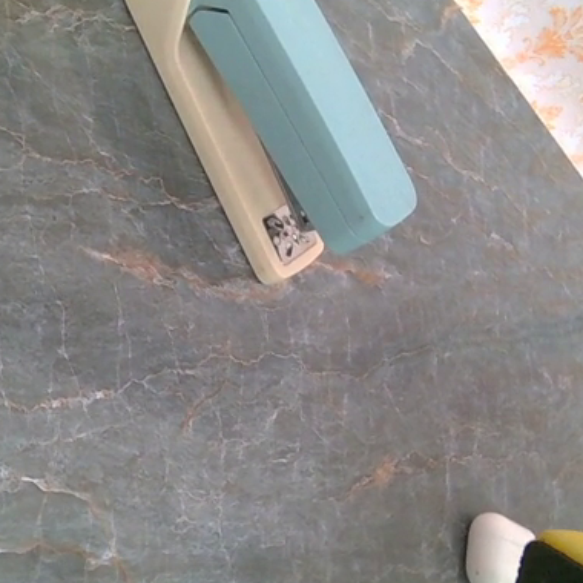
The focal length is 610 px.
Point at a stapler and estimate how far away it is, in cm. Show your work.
Position in the image: (296, 152)
Opposite edges: (185, 130), (343, 53)
Size in the image = √((343 - 185)² + (130 - 53)²) = 176 px
Real size ≈ 6.6 cm
Depth = focal length · real size / size in the image = 610 · 6.6 / 176 = 22.9 cm
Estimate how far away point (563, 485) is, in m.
0.439
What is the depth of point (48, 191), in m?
0.203
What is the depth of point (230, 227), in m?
0.255
